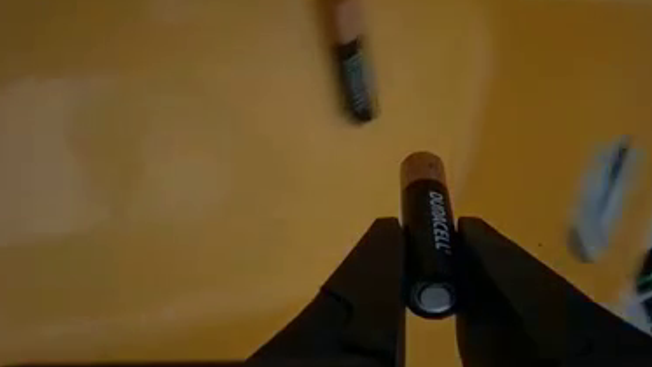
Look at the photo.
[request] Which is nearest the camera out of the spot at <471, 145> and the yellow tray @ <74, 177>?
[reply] yellow tray @ <74, 177>
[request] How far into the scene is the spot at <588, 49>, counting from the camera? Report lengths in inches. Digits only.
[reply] 6.8
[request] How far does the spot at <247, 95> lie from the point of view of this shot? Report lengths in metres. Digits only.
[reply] 0.169
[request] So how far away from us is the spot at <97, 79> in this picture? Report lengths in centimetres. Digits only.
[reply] 14.5
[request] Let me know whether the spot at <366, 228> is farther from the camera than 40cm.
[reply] No
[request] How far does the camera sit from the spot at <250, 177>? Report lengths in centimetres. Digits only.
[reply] 18.2
